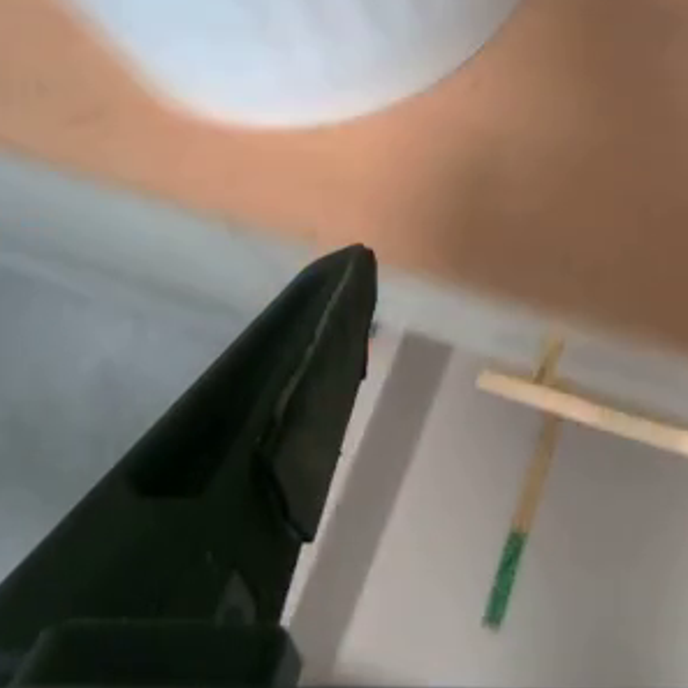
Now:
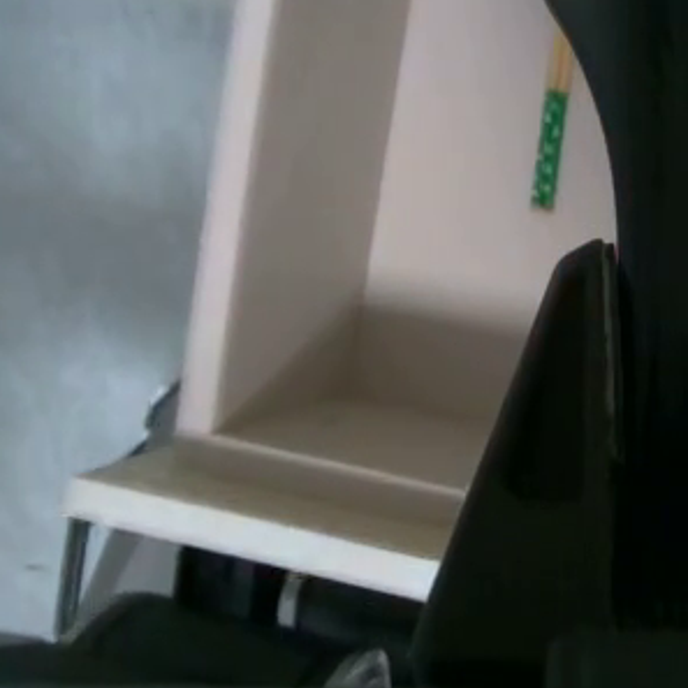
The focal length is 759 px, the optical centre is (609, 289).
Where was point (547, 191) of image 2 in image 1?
[497, 612]
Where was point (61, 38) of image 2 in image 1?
[60, 317]
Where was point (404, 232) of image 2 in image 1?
[373, 629]
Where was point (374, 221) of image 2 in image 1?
[350, 616]
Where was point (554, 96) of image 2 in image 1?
[516, 536]
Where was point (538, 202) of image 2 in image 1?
[488, 621]
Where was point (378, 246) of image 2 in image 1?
[349, 638]
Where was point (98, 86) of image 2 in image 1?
[80, 366]
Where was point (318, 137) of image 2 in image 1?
[335, 573]
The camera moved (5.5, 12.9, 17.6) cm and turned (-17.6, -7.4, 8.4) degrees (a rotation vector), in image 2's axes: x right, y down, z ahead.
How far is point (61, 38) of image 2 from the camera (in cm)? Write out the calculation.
Same point in image 1: (60, 317)
Lens distortion: small
Corrected for the turn = (60, 317) rotated by (17.6, 7.4, -8.4) degrees = (181, 157)
Shift in x = 181 - 61 = 120 px
Pixels from centre = 181 - 609 = -428 px
Depth = (focal length × move right - pixels from centre × move ahead) / shift = (759 × 5.5 - (-428) × 17.6) / 120 = (4174.5 - (-7532.8)) / 120 = 11707.3 / 120 = 97.6 cm
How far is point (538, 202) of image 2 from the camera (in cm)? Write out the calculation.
Same point in image 1: (488, 621)
Lens distortion: small
Corrected for the turn = (488, 621) rotated by (17.6, 7.4, -8.4) degrees = (622, 374)
Shift in y = 374 - 202 = 172 px
Pixels from centre = 374 - 289 = 85 px
Depth = (focal length × move down - pixels from centre × move ahead) / shift = (759 × 12.9 - 85 × 17.6) / 172 = (9791.1 - 1496) / 172 = 8295.1 / 172 = 48.2 cm
